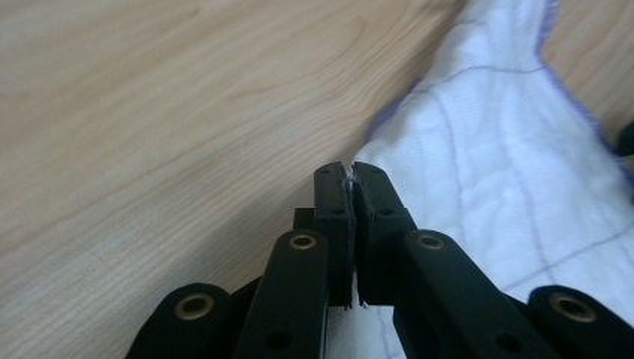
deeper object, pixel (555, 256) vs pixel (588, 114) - Pixel (588, 114).
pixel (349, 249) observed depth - 78 millimetres.
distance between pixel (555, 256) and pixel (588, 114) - 97 millimetres.
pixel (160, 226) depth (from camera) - 129 millimetres.
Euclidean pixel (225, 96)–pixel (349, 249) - 111 millimetres.
